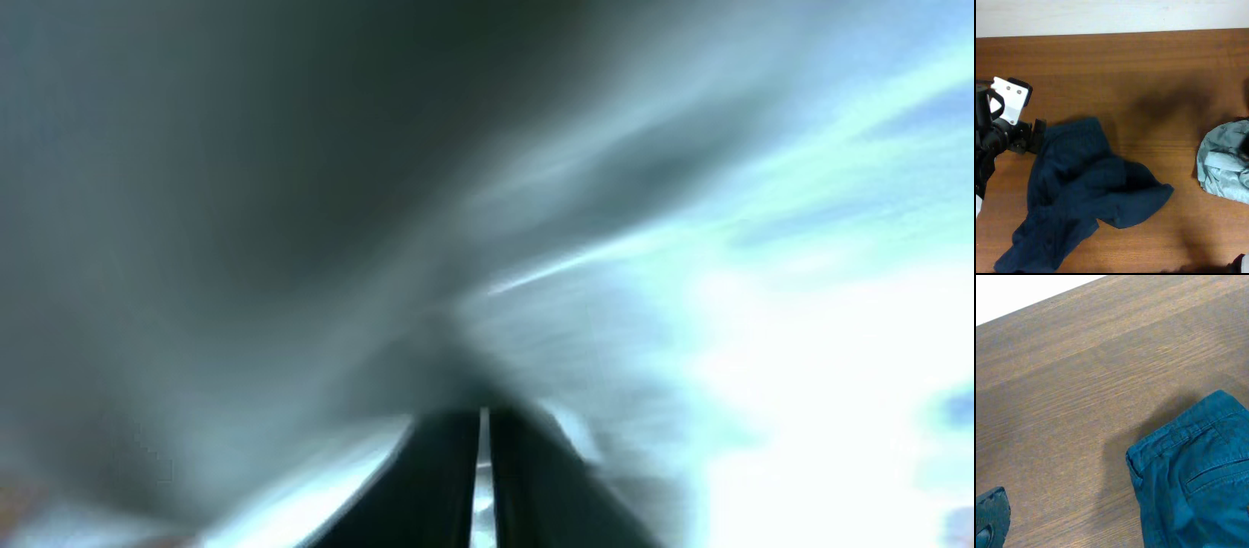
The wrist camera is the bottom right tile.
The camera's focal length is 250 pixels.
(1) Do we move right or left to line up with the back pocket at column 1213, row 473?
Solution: right
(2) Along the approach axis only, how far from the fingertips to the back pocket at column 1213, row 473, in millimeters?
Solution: ~169mm
